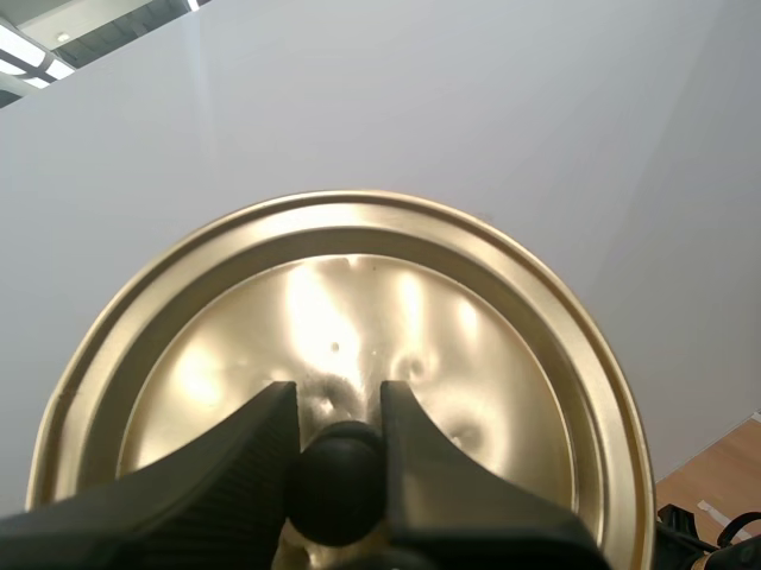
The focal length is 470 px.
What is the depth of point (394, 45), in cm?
40.8
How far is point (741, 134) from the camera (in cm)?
56.8
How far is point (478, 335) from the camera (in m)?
0.15
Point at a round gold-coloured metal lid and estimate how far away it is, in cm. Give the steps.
Pixel: (339, 293)
Opposite edges: (87, 336), (630, 394)
Size in the image = √((630 - 87)² + (394 - 336)²) = 546 px
Physical size ≈ 15.8 cm
Distance from the camera = focal length × physical size / size in the image = 470 × 15.8 / 546 = 13.6 cm
